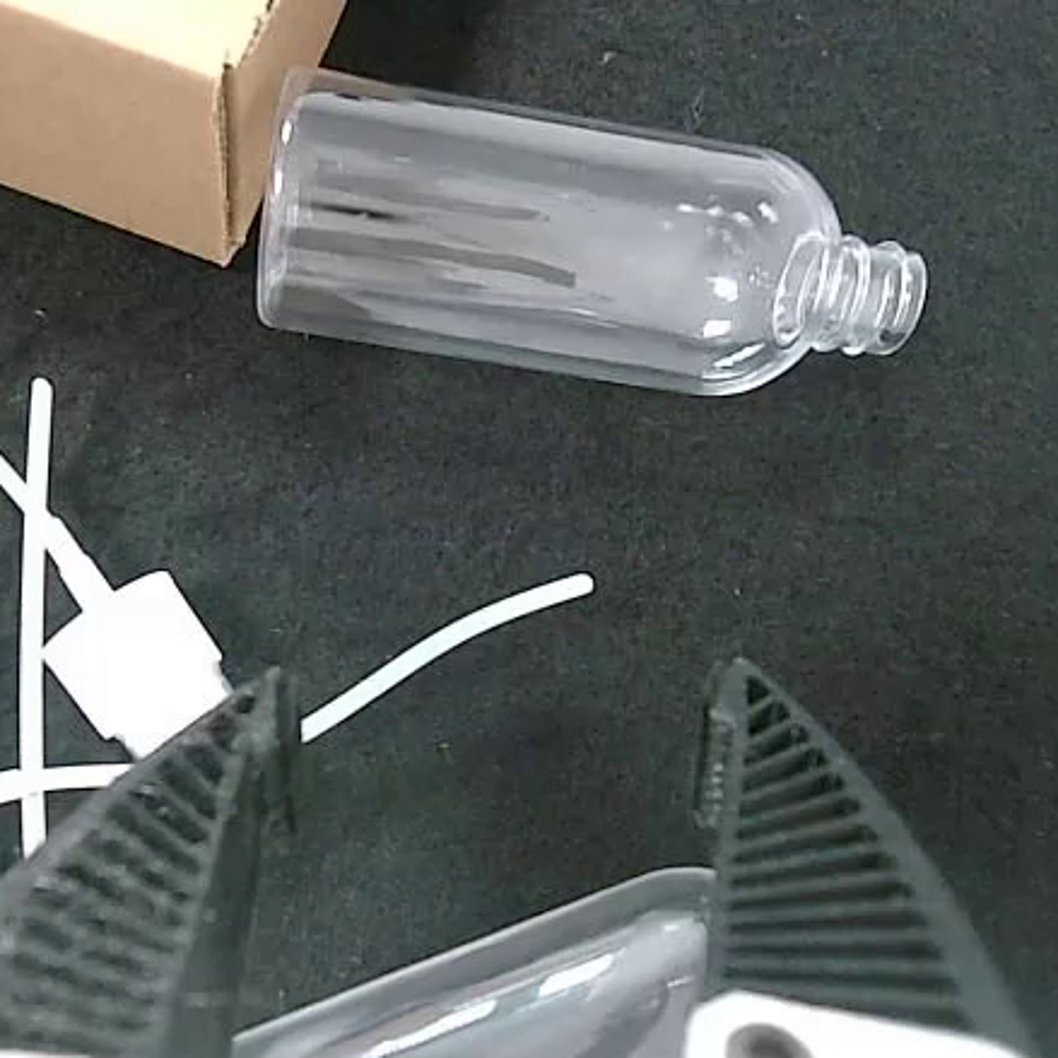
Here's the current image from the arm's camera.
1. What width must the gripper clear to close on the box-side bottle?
4.1 cm
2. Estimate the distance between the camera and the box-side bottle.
17.3 cm
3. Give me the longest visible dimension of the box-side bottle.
11.2 cm
